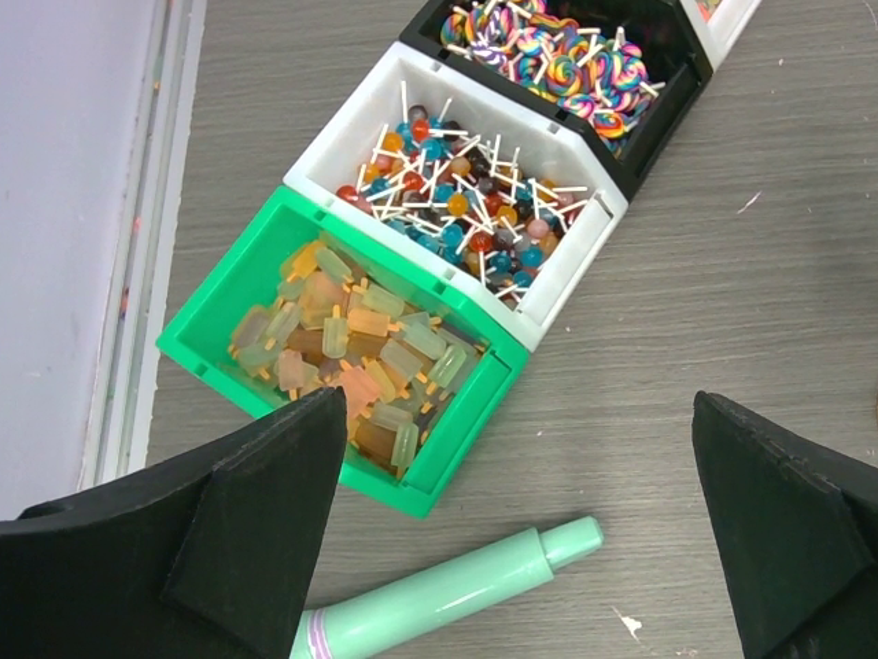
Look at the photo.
<question>In the direction the gripper is pointing, how far off is the mint-green pen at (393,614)? [mm]</question>
<answer>11 millimeters</answer>
<question>Relative to my gripper, is the mint-green pen on the left or the right?</question>
<answer>left</answer>
